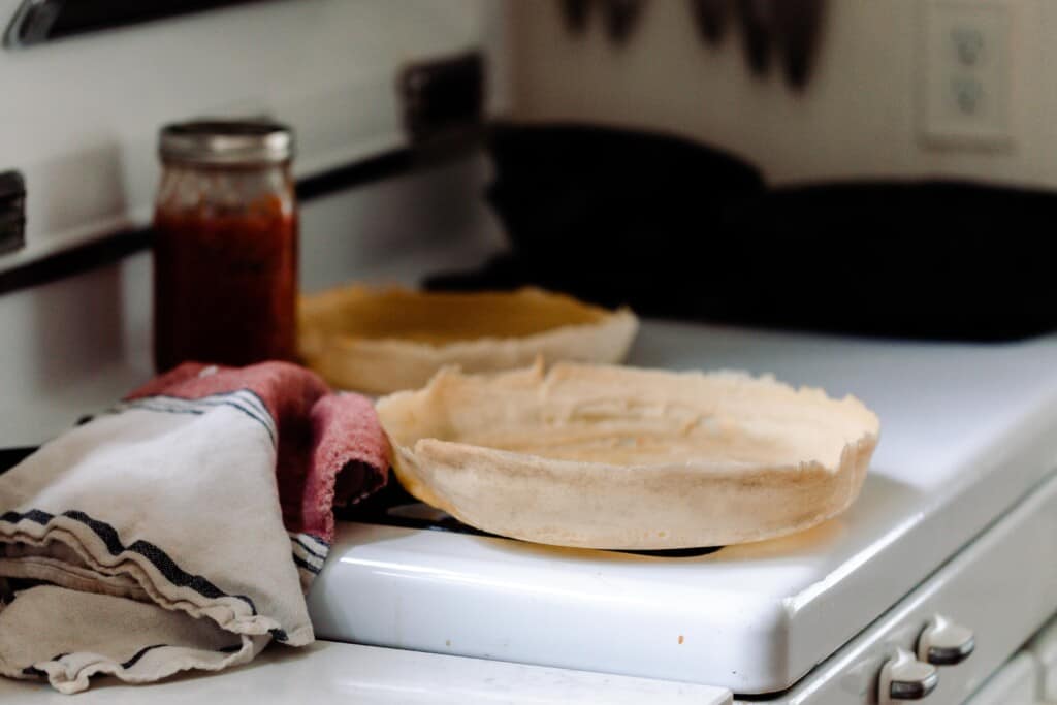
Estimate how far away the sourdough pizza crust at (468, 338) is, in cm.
203.7
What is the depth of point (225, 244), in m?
1.908
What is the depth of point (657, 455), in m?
1.736
